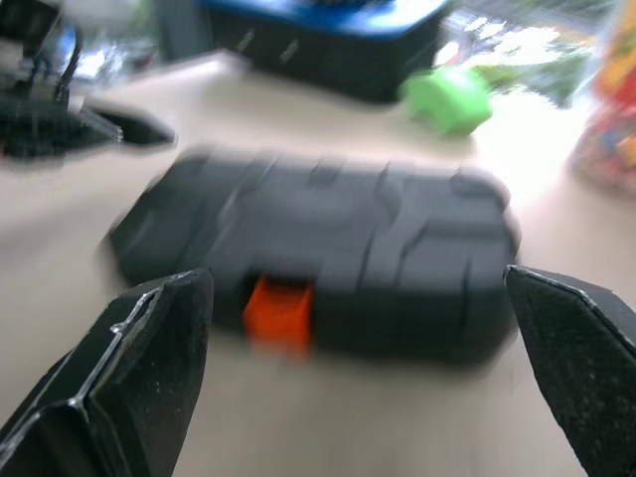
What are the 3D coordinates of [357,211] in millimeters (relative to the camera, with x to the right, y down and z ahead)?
(23, -16, 214)

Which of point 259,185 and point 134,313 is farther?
point 259,185

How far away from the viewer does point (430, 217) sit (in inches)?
8.27

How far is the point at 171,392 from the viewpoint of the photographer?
0.071 m

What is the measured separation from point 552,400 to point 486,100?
38.1 centimetres

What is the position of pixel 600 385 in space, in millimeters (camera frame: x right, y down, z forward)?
(48, 24, 65)

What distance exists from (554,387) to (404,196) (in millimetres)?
156

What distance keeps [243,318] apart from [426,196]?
0.402 feet

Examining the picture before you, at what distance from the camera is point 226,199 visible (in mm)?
228

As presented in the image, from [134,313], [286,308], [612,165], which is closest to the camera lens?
[134,313]

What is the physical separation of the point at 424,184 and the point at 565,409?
17.4 centimetres

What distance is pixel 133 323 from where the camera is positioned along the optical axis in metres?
0.066

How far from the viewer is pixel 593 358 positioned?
6.6cm

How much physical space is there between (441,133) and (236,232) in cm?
31.3

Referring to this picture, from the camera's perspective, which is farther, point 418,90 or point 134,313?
point 418,90

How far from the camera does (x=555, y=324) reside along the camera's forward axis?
78mm

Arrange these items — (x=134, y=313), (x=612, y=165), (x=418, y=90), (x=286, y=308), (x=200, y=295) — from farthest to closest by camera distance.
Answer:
(x=418, y=90), (x=612, y=165), (x=286, y=308), (x=200, y=295), (x=134, y=313)

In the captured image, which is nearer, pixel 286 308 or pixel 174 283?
pixel 174 283

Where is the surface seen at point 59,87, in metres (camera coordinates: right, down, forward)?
(-0.149, -0.089, 0.223)

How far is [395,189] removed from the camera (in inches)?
9.07

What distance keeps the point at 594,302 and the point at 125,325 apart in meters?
0.082

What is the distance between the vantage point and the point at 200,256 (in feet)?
0.635

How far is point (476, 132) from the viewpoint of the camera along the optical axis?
1.411 feet
